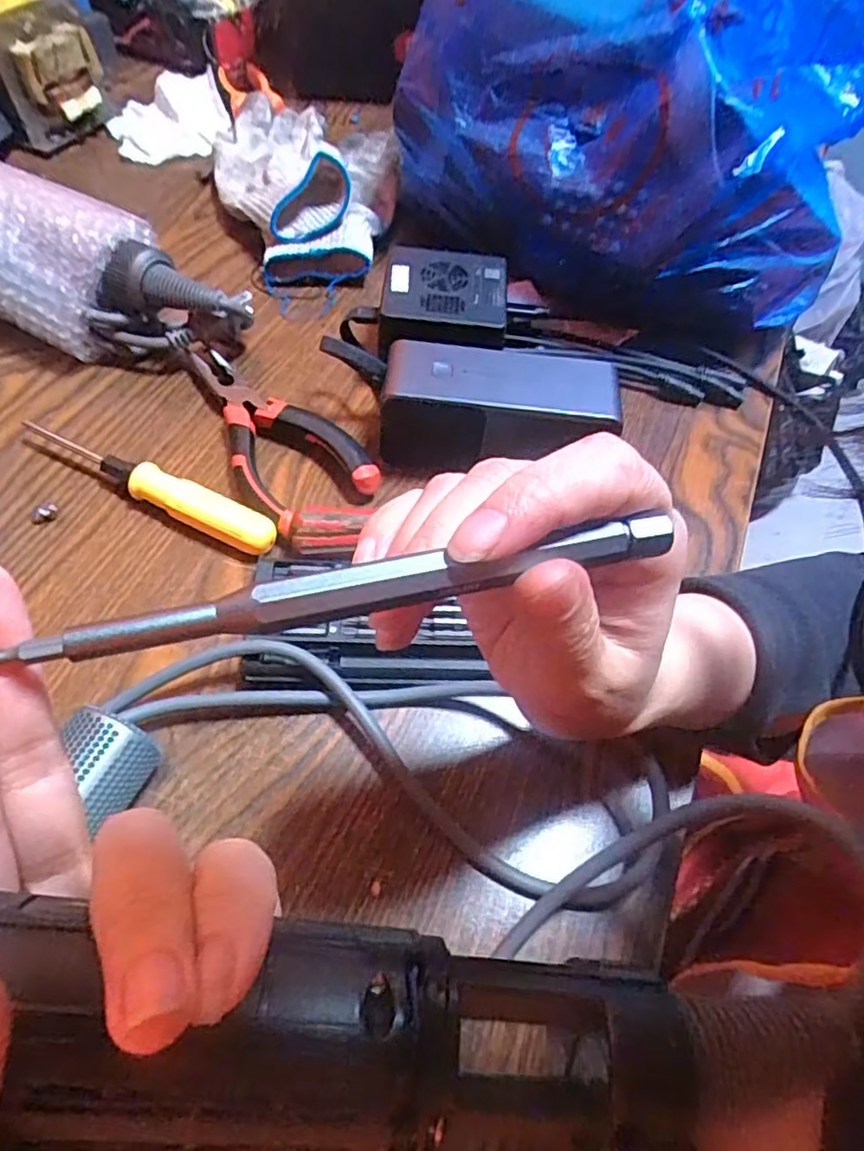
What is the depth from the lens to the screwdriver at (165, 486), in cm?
35.3
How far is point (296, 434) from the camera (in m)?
0.378
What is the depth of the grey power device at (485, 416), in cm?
36.7
